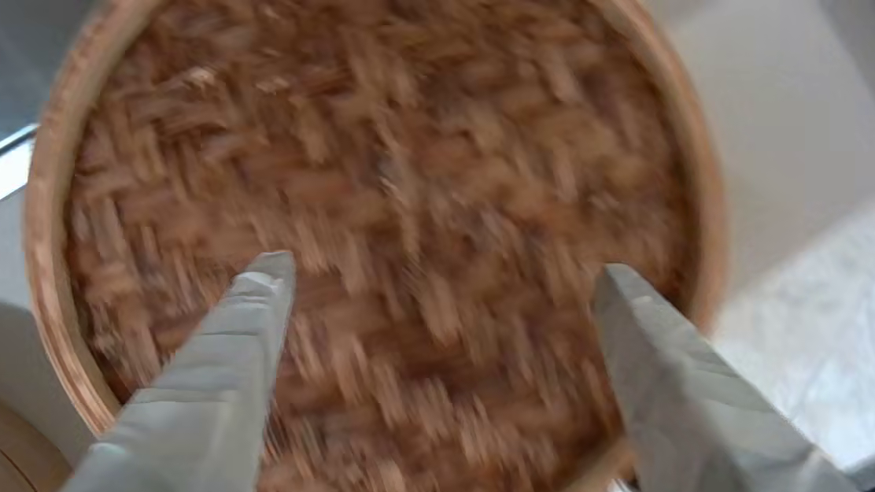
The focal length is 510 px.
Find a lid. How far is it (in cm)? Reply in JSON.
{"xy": [402, 142], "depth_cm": 21.0}
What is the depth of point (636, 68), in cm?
21.6
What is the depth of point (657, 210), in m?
0.222
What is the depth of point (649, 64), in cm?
21.4
